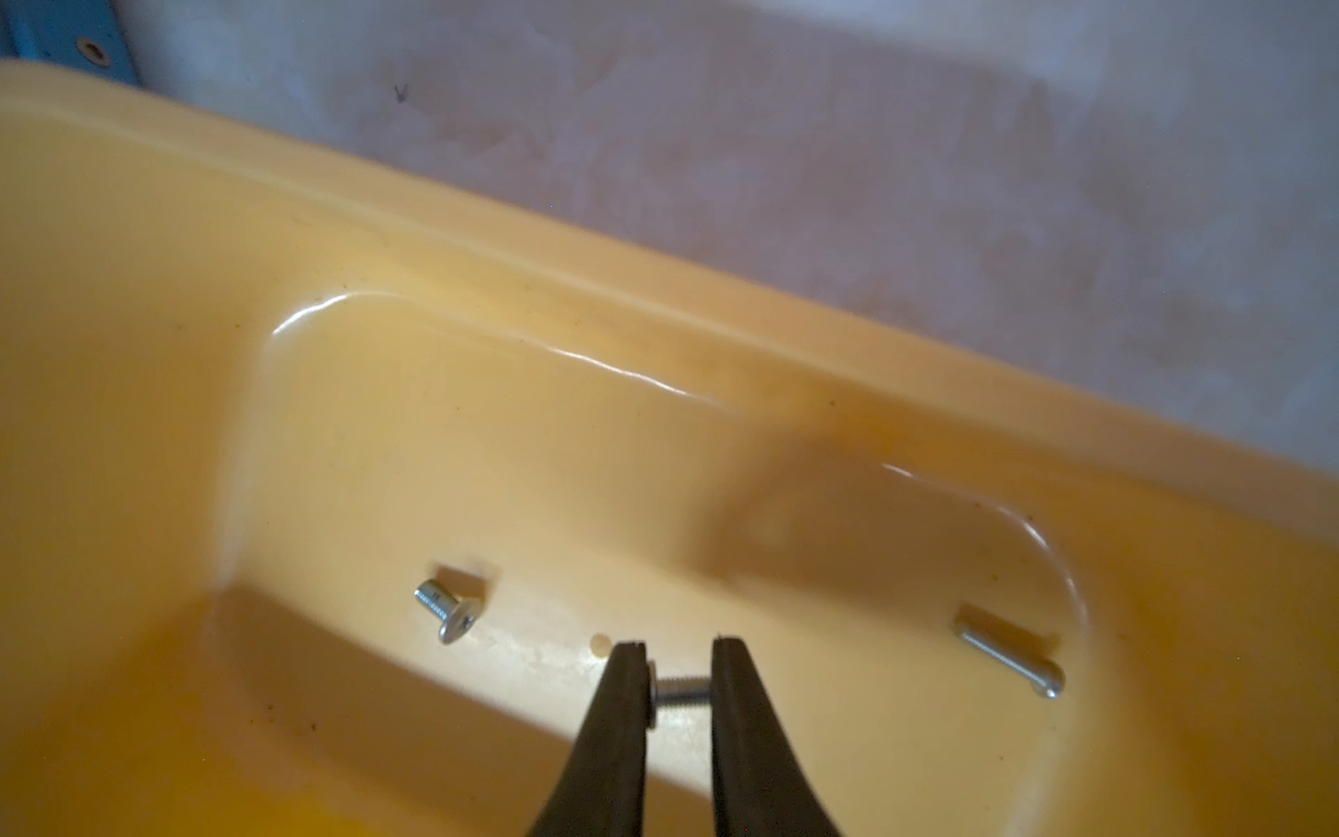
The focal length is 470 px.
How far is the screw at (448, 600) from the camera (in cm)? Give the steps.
Actual size ≈ 1.4 cm
Edges: (439, 584), (466, 631)
Apparent size = √((466 - 439)² + (631 - 584)²) = 54 px
Depth = focal length × actual size / apparent size = 470 × 1.4 / 54 = 12.2 cm
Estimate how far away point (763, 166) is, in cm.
11.5
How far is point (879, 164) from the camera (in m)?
0.111
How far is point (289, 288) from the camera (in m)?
0.121
